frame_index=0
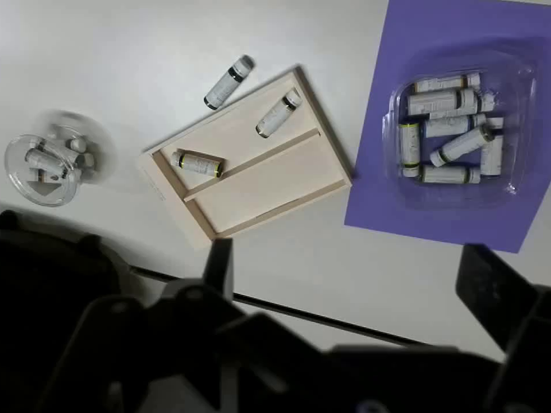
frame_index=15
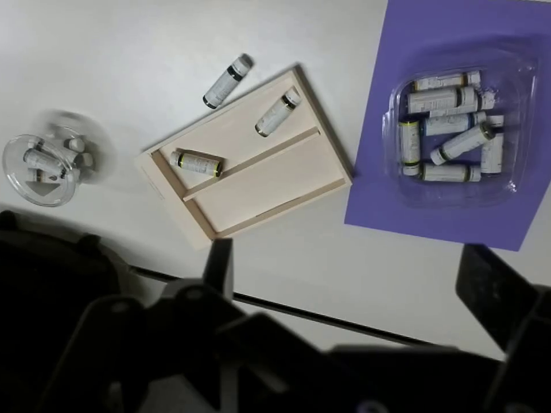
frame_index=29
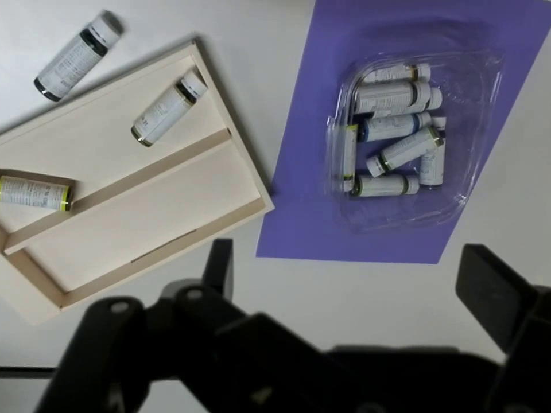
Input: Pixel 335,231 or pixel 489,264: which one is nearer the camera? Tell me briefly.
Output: Depth-wise, of pixel 335,231 and pixel 489,264, the nearer is pixel 489,264.
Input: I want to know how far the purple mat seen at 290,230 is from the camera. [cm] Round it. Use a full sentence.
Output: Seen from the camera, the purple mat seen at 290,230 lies at a depth of 50 centimetres.
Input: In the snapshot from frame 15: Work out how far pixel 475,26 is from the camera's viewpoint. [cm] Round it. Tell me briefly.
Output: Along the camera's viewing axis, pixel 475,26 is 51 centimetres out.
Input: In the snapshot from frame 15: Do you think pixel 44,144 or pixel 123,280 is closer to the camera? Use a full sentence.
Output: When pixel 44,144 and pixel 123,280 are compared by distance to the camera, the closer is pixel 44,144.
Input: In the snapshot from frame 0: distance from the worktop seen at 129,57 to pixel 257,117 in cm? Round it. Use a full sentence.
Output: The actual distance between the worktop seen at 129,57 and pixel 257,117 is close to 20 centimetres.
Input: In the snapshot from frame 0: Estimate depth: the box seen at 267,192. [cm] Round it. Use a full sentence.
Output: The camera is separated from the box seen at 267,192 by 66 centimetres.
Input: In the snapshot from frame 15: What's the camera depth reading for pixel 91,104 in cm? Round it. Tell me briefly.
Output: Pixel 91,104 sits 64 centimetres from the camera.
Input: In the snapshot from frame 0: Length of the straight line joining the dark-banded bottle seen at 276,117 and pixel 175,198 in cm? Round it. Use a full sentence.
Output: As the crow flies, the dark-banded bottle seen at 276,117 to pixel 175,198 is 21 centimetres.
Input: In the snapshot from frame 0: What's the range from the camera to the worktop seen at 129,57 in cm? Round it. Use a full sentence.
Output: The z-distance from the camera to the worktop seen at 129,57 is 60 centimetres.
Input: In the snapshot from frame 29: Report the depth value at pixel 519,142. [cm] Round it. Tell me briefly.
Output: Pixel 519,142 lies at roughly 52 centimetres from the camera.
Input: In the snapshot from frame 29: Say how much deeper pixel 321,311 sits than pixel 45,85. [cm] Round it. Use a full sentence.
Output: Pixel 321,311 is more remote from the camera than pixel 45,85 by 23 centimetres.
